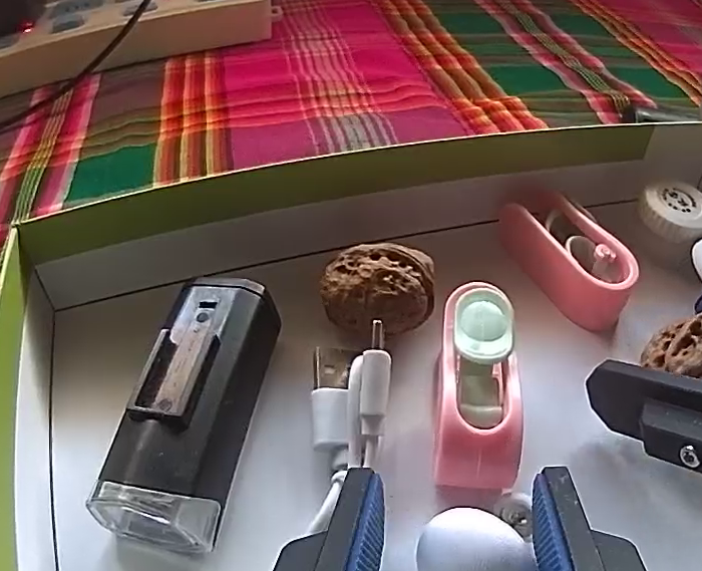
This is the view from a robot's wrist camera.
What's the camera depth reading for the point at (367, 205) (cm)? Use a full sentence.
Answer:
The camera sees the point at (367, 205) at a depth of 18.1cm.
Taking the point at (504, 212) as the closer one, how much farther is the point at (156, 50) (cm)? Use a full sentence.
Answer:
The difference in camera distance, the point at (156, 50) minus the point at (504, 212), is 11.5cm.
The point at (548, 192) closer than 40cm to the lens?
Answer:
Yes
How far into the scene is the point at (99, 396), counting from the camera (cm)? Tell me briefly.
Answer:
The camera depth at the point at (99, 396) is 15.5cm.
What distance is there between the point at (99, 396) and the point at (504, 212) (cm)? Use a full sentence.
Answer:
The actual distance between the point at (99, 396) and the point at (504, 212) is close to 13.0cm.
